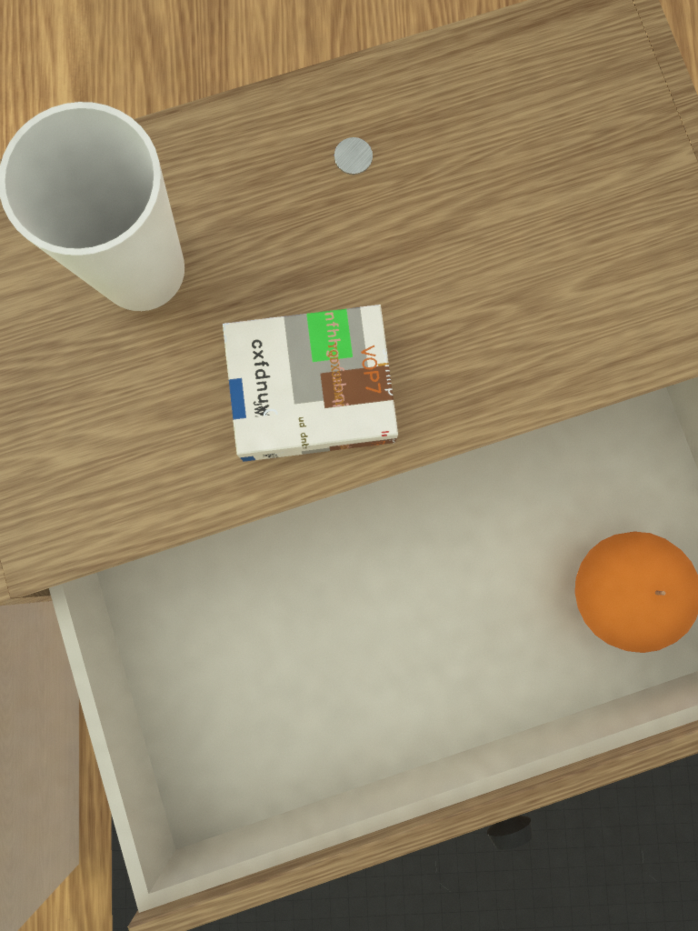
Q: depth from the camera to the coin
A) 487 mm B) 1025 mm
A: A
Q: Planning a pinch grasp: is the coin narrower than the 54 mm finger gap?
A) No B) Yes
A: B
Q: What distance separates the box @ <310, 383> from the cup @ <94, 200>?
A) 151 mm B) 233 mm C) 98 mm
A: A
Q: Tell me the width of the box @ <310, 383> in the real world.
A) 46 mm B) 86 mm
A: B
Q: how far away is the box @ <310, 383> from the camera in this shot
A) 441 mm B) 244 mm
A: A
